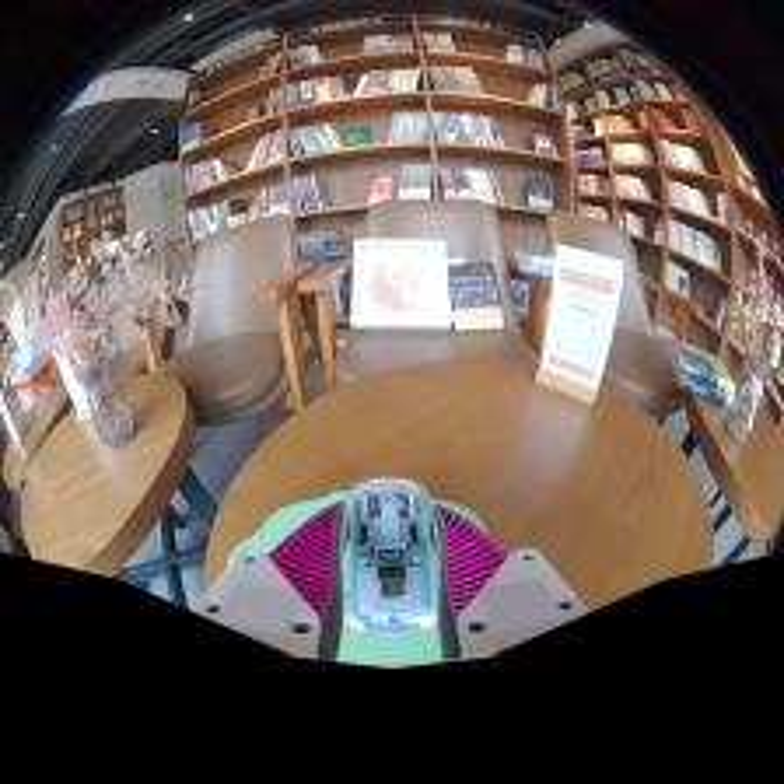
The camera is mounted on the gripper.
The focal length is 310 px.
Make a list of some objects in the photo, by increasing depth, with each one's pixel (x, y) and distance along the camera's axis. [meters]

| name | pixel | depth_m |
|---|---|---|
| white sign | [586, 285] | 0.344 |
| brown leather chair | [638, 369] | 0.658 |
| brown leather chair | [239, 358] | 0.831 |
| book | [477, 302] | 0.879 |
| brown leather chair | [470, 229] | 0.904 |
| white framed picture | [397, 281] | 0.906 |
| book | [358, 134] | 1.419 |
| book | [537, 190] | 1.488 |
| book | [379, 187] | 1.686 |

